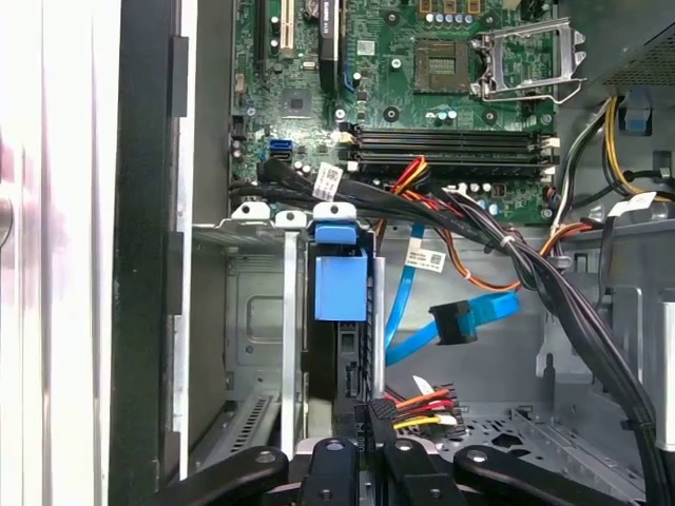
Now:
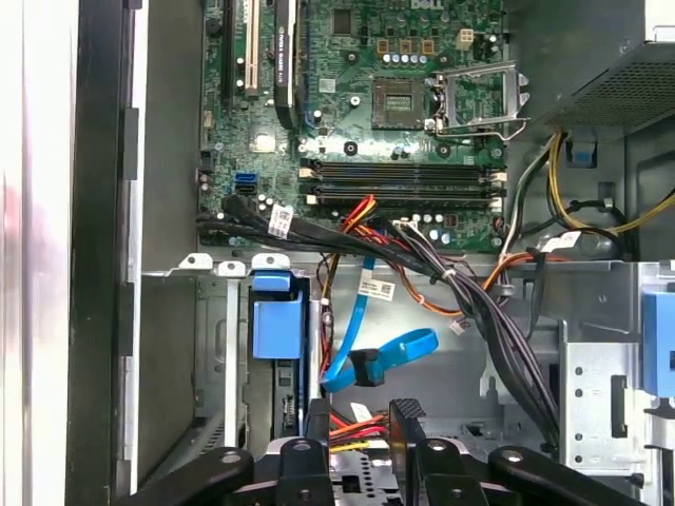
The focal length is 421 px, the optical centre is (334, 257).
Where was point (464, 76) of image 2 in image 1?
[512, 37]
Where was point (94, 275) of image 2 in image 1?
[140, 222]
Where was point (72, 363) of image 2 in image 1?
[115, 321]
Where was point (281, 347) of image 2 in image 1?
[345, 307]
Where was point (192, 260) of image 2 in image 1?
[246, 210]
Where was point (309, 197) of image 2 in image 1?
[350, 164]
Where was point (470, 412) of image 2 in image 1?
[518, 395]
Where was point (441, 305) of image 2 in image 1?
[487, 280]
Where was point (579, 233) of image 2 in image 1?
[653, 194]
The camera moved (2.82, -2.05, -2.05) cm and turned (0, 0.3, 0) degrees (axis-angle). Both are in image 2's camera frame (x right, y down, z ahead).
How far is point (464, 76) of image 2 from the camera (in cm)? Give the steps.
Match in image 1: (512, 37)
Lens distortion: small
Corrected for the turn = (512, 37) rotated by (0, -0.3, 0) degrees = (509, 37)
Parallax in x = 509 - 464 = 45 px
Pixels from centre = 509 - 334 = 175 px
Depth = (focal length · move right - pixels from centre · move ahead) / parallax = (421 · 2.82 - 175 · (-2.05)) / 45 = (1187.22 - (-358.75)) / 45 = 1545.97 / 45 = 34.4 cm
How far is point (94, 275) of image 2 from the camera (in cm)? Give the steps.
Match in image 1: (140, 222)
Lens distortion: small
Corrected for the turn = (140, 222) rotated by (0, -0.3, 0) degrees = (137, 222)
Parallax in y = 222 - 275 = -53 px
Pixels from centre = 222 - 257 = -35 px
Depth = (focal length · move down - pixels from centre · move ahead) / parallax = (421 · (-2.05) - (-35) · (-2.05)) / (-53) = (-863.05 - 71.75) / (-53) = -934.8 / (-53) = 17.6 cm
